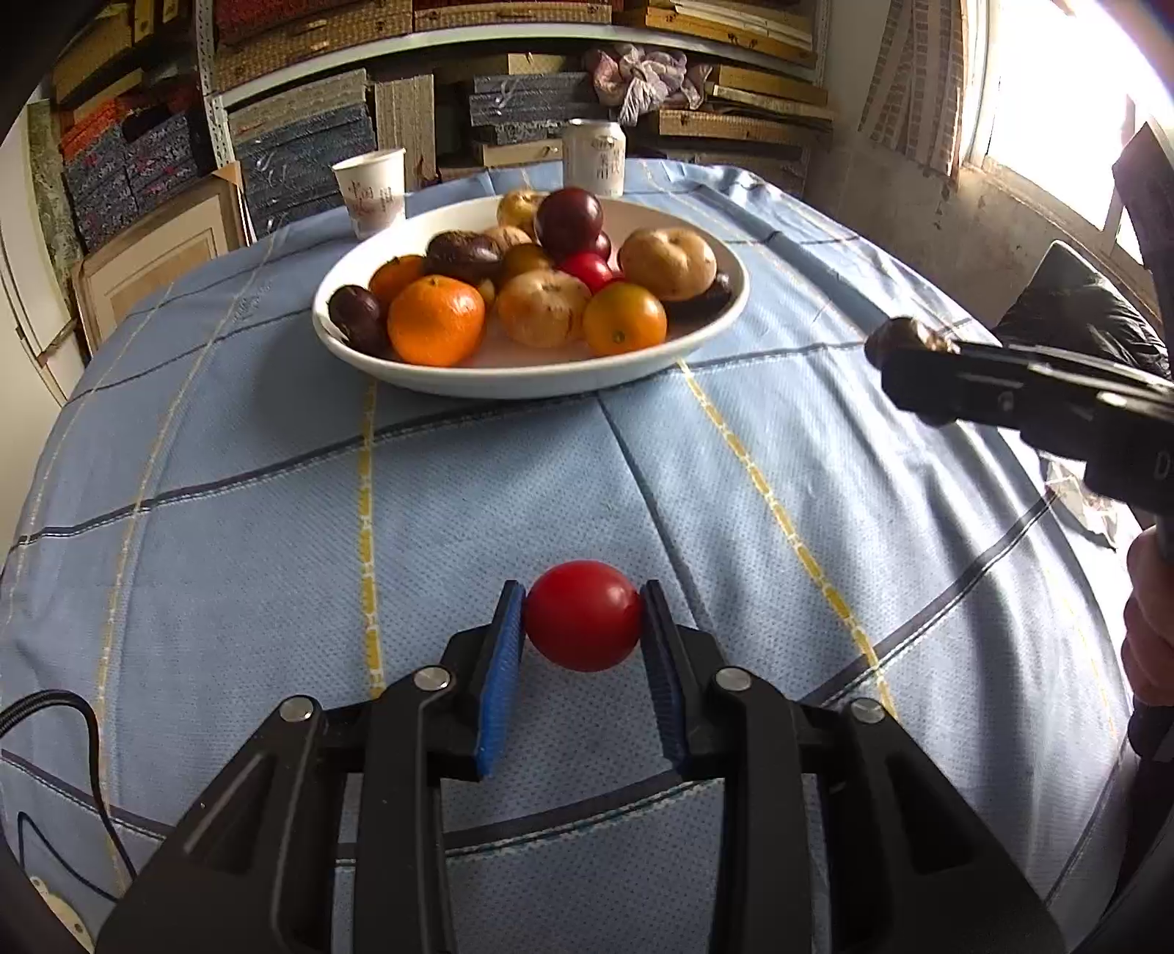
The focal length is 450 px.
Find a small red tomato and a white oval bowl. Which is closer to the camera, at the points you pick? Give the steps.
Small red tomato: at (584, 616), depth ≈ 10.8 cm
White oval bowl: at (705, 331), depth ≈ 18.1 cm
Compare the depths: 10.8 < 18.1
Closer to the camera: small red tomato
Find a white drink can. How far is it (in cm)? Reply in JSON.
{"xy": [593, 157], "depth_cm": 36.6}
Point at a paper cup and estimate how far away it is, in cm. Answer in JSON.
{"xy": [371, 192], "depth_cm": 32.0}
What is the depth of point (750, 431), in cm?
19.6
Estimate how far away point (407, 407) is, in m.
0.20
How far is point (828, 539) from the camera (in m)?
0.16
